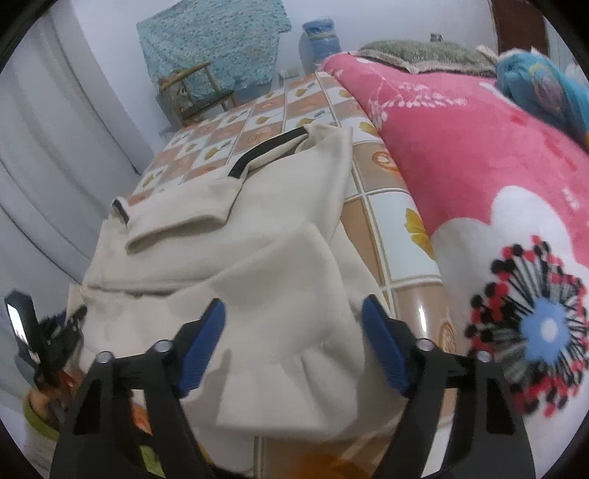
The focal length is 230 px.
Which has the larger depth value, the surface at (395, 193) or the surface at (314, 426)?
surface at (395, 193)
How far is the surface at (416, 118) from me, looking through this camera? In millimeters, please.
229
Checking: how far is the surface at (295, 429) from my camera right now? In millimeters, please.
113
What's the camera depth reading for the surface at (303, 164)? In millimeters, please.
255
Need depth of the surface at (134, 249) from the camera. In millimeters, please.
280
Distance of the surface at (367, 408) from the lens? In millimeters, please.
99
